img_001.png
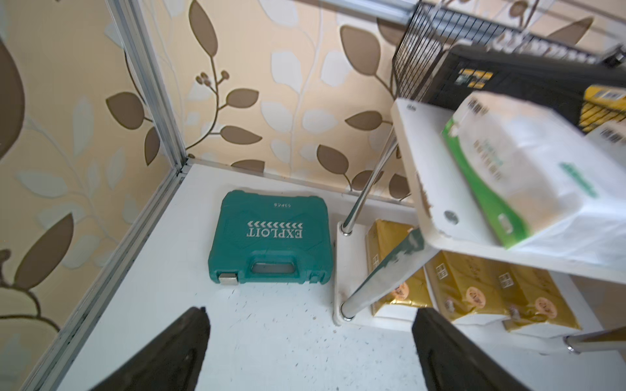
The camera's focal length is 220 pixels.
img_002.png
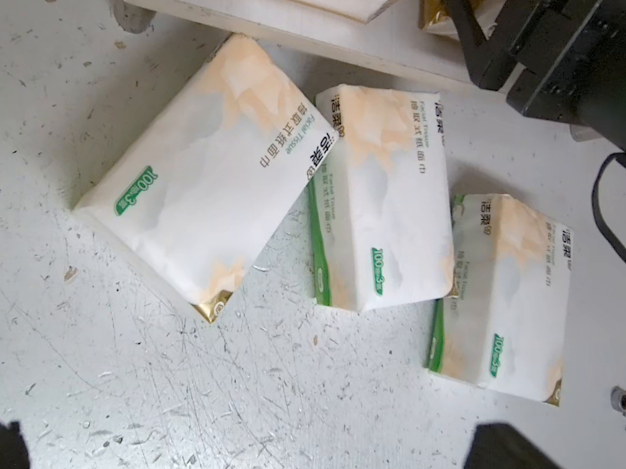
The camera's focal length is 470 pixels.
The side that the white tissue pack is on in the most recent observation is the left.
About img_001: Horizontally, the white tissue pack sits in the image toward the right.
